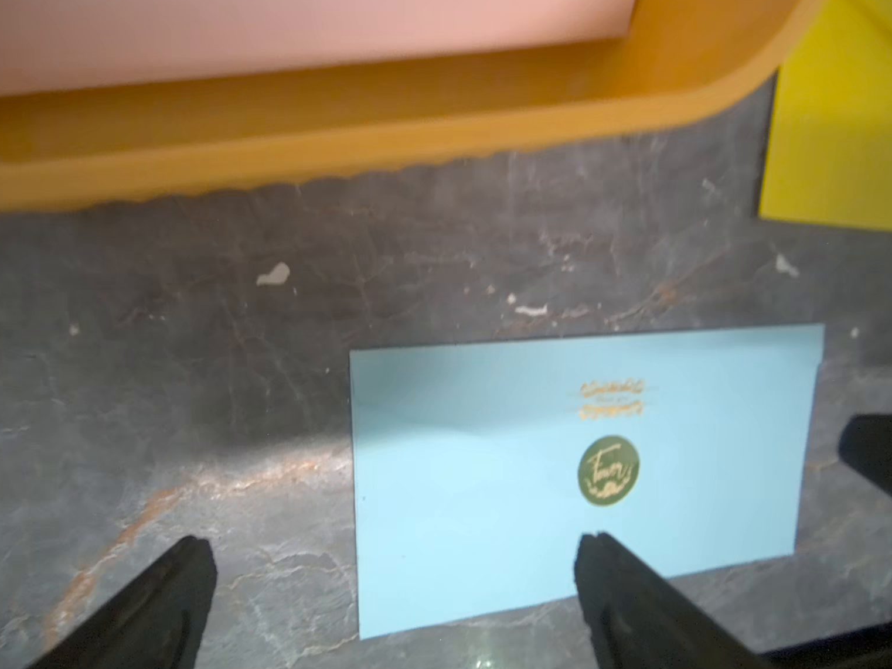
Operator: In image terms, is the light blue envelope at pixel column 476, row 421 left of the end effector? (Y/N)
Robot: N.
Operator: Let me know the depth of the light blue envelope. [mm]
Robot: 157 mm, roughly.
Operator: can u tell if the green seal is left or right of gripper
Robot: Looks like right.
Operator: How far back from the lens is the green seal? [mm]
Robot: It's about 172 mm away.
